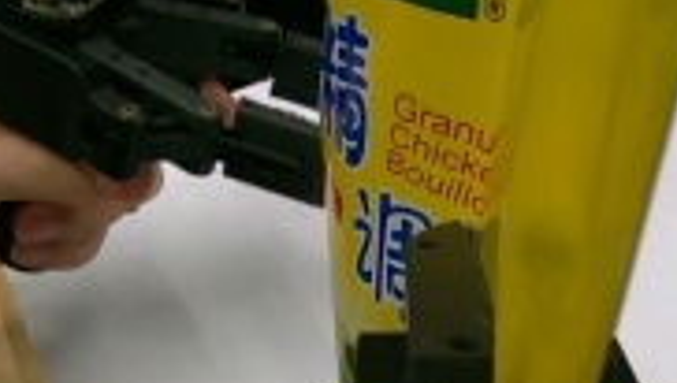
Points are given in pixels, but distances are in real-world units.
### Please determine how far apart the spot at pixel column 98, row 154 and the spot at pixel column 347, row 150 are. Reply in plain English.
Approximately 4.0 inches.

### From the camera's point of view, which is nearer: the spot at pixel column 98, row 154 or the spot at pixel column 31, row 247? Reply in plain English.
The spot at pixel column 98, row 154 is closer.

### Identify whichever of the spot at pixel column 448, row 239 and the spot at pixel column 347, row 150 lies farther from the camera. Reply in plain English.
The spot at pixel column 347, row 150.

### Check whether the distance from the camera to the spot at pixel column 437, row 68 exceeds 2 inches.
yes

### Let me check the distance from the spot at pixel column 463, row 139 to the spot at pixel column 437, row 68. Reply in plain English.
Around 0.4 inches, point to point.

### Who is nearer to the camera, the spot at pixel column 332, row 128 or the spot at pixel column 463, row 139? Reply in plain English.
Should be the spot at pixel column 463, row 139.

